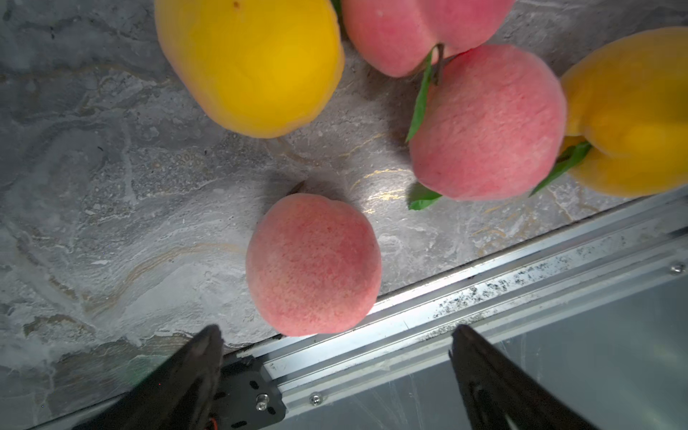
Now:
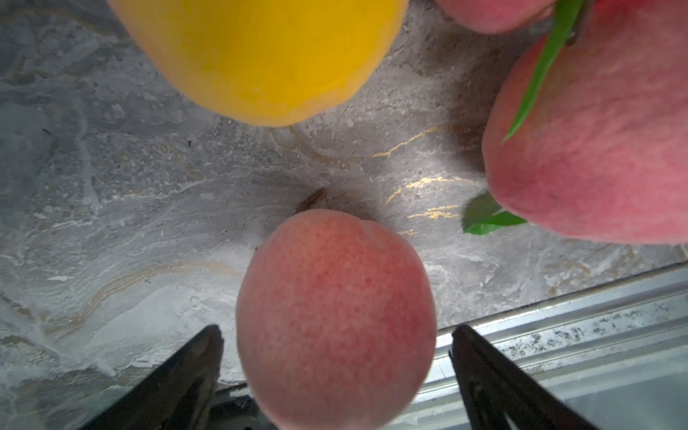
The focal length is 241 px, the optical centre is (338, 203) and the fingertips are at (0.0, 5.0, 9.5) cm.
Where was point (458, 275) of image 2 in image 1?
[408, 243]
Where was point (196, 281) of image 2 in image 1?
[209, 258]
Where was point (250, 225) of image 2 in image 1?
[250, 212]
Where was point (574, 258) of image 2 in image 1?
[491, 225]
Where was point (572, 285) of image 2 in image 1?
[494, 246]
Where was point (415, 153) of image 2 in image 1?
[367, 153]
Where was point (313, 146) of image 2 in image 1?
[295, 151]
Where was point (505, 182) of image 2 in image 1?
[418, 167]
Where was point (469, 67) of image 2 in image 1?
[398, 93]
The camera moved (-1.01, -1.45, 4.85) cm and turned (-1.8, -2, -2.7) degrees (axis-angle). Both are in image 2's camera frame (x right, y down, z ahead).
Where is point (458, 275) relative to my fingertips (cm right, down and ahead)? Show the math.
Same point in image 1: (408, 243)
Lens distortion: small
With the camera's turn undone = (408, 243) rotated by (1.8, 2, 2.7) degrees = (415, 239)
Parallax in x = 415 - 458 = -43 px
Pixels from centre = 415 - 338 = 77 px
Depth = (focal length * move right - pixels from centre * move ahead) / parallax = (241 * (-1.01) - 77 * 4.85) / (-43) = (-243.41 - 373.45) / (-43) = -616.86 / (-43) = 14.3 cm
Right of the camera ≈ 7.1 cm
Down from the camera ≈ 4.0 cm
From the fingertips = (right, down, depth) - fingertips = (7.1, 4.0, 14.3) - (0.0, 5.0, 9.5) = (7.1, -1.0, 4.8) cm
Between the fingers? no
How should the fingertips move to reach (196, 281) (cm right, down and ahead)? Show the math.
Same point in image 1: (209, 258)
Lens distortion: small
With the camera's turn undone = (209, 258) rotated by (1.8, 2, 2.7) degrees = (218, 243)
Parallax in y = 243 - 281 = -38 px
Pixels from centre = 243 - 203 = 40 px
Depth = (focal length * move down - pixels from centre * move ahead) / parallax = (241 * (-1.45) - 40 * 4.85) / (-38) = (-349.45 - 194) / (-38) = -543.45 / (-38) = 14.3 cm
Right of the camera ≈ -8.5 cm
Down from the camera ≈ 4.3 cm
From the fingertips = (right, down, depth) - fingertips = (-8.5, 4.3, 14.3) - (0.0, 5.0, 9.5) = (-8.5, -0.7, 4.8) cm
Between the fingers? no
